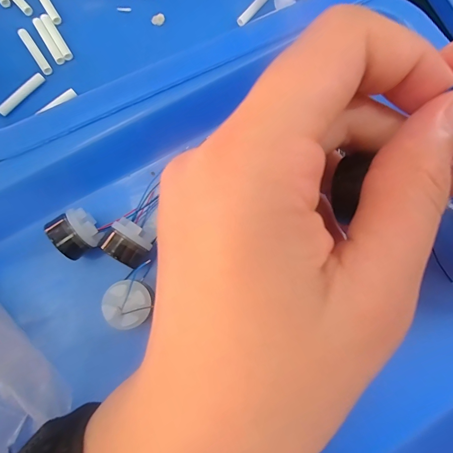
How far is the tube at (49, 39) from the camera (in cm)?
17.5
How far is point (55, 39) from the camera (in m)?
0.173
